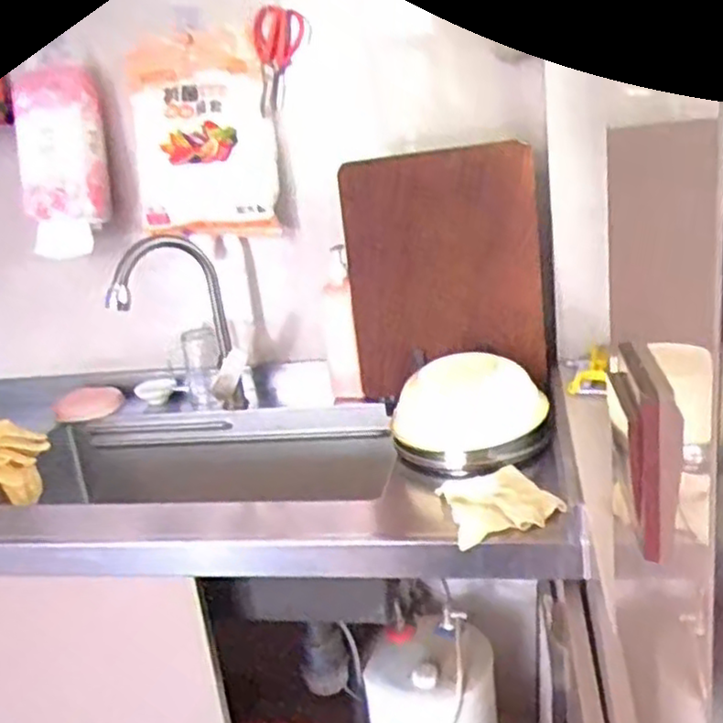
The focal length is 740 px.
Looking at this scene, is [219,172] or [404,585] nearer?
[219,172]

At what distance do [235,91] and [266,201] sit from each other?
0.201 m

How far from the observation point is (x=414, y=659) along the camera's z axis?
4.579ft

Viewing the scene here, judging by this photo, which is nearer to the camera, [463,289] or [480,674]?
[463,289]

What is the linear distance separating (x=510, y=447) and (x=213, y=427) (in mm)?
639

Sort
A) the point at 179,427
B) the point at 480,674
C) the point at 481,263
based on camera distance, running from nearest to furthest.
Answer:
the point at 481,263, the point at 480,674, the point at 179,427

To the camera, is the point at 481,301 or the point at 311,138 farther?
the point at 311,138

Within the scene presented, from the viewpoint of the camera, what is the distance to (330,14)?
1.396m

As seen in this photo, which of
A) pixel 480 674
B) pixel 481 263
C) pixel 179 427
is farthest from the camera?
pixel 179 427

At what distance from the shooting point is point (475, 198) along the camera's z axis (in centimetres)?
115.7

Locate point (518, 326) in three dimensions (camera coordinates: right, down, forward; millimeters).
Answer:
(254, -57, 1190)

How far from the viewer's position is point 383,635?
4.691 feet

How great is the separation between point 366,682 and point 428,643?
0.463 feet

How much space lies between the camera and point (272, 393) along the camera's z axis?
1.503 meters

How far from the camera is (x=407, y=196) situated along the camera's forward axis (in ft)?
3.869

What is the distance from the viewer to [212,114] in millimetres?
1331

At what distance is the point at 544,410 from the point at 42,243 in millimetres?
987

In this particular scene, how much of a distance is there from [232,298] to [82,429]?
400 millimetres

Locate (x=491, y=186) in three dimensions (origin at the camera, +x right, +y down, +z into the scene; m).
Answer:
(0.203, -0.272, 1.143)

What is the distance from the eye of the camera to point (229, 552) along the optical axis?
1212mm

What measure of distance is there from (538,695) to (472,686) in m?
0.264

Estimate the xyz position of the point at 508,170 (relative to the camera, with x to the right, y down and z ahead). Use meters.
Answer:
(0.225, -0.293, 1.127)

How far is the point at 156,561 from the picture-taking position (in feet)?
3.780
